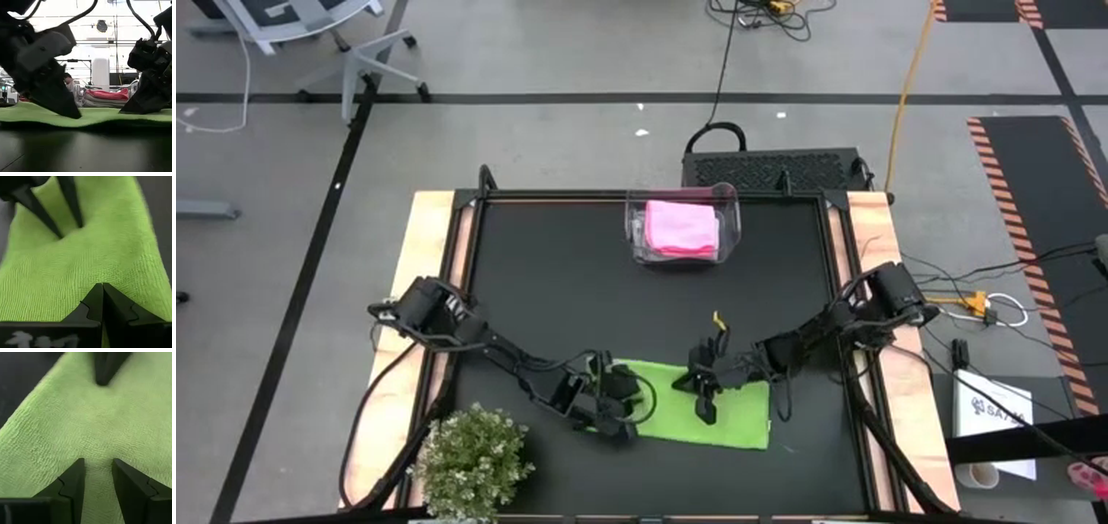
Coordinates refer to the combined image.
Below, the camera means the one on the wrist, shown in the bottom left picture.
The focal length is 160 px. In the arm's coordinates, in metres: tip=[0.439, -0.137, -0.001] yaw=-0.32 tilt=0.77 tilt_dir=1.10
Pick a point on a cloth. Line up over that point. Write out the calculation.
Cloth: pixel (97, 464)
Where the gripper would land: (98, 467)
Error right in the image ≈ 0.000 m
Error up in the image ≈ 0.002 m
Image right, in the arm's axes = (cos(yaw), sin(yaw)) = (cos(-0.32), sin(-0.32)) = (0.949, -0.315)
Image up, in the arm's axes = (-sin(yaw), cos(yaw)) = (0.315, 0.949)
Move = error right · image right + error up · image up = 0.000 · (0.949, -0.315) + 0.002 · (0.315, 0.949) = (0.001, 0.002) m
New position = tip + move = (0.439, -0.137) + (0.001, 0.002) = (0.440, -0.135) m
Length of the move = √(0.001² + 0.002²) = 0.002 m
Lined up before the move (within 0.02 m)? 0.002 < 0.02, so yes
